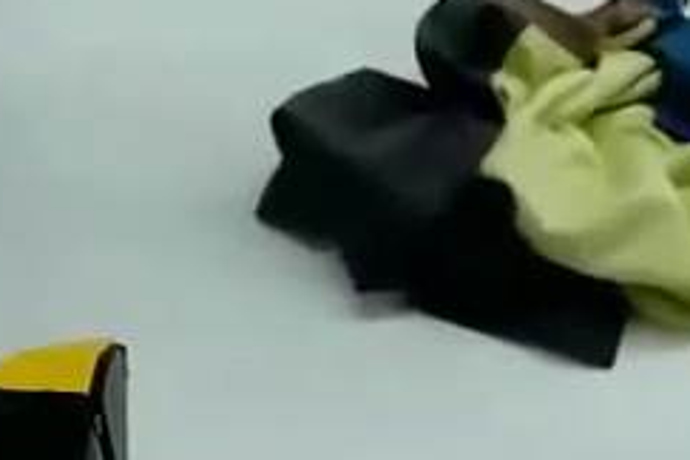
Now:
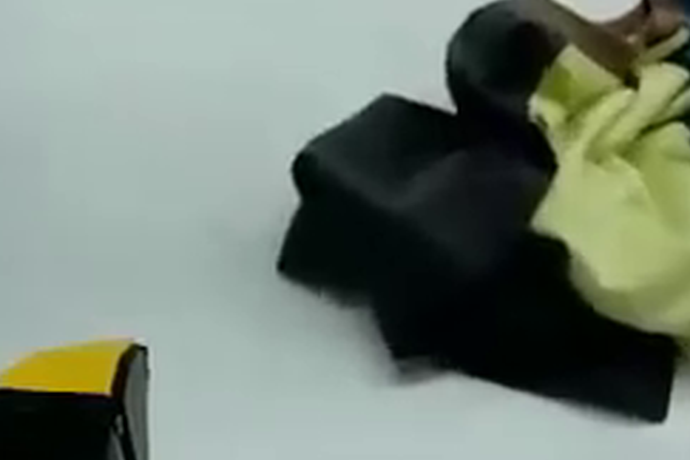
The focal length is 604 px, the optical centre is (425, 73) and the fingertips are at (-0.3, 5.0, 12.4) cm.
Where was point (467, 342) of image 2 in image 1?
[424, 281]
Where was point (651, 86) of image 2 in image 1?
[612, 67]
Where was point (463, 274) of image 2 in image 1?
[421, 220]
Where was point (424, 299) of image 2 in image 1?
[387, 245]
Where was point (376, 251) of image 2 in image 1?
[340, 198]
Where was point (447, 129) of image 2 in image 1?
[418, 97]
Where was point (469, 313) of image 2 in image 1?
[426, 255]
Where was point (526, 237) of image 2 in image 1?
[475, 180]
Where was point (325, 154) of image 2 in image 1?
[300, 111]
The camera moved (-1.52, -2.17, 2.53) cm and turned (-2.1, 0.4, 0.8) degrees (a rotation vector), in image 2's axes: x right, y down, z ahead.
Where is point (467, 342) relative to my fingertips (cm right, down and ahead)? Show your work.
Same point in image 1: (424, 281)
Lens distortion: too large to triangulate
Depth by eye: about 18.8 cm
Right of the camera: about 1.4 cm
Down from the camera: about 9.0 cm
From the fingertips = (right, down, depth) - fingertips = (1.4, 9.0, 18.8) - (-0.3, 5.0, 12.4) = (1.7, 4.0, 6.4) cm
Between the fingers? no
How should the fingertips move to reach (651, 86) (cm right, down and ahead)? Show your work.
Same point in image 1: (612, 67)
Lens distortion: too large to triangulate
Depth by eye: about 28.5 cm
Right of the camera: about 11.3 cm
Down from the camera: about 0.7 cm
From the fingertips = (right, down, depth) - fingertips = (11.3, 0.7, 28.5) - (-0.3, 5.0, 12.4) = (11.6, -4.3, 16.1) cm
Between the fingers? no
